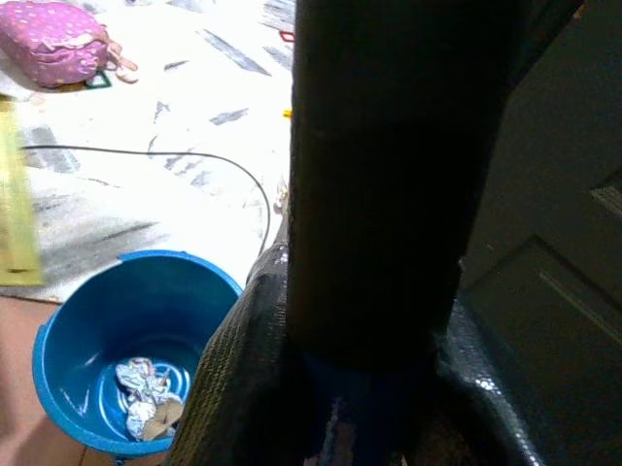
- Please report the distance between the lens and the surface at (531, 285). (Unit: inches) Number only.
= 19.0
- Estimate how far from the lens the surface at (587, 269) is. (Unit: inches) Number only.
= 16.9
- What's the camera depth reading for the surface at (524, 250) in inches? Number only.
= 18.5
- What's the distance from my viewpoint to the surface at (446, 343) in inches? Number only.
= 2.4
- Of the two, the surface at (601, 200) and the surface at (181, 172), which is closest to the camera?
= surface at (601, 200)
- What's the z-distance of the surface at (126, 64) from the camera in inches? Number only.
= 47.2
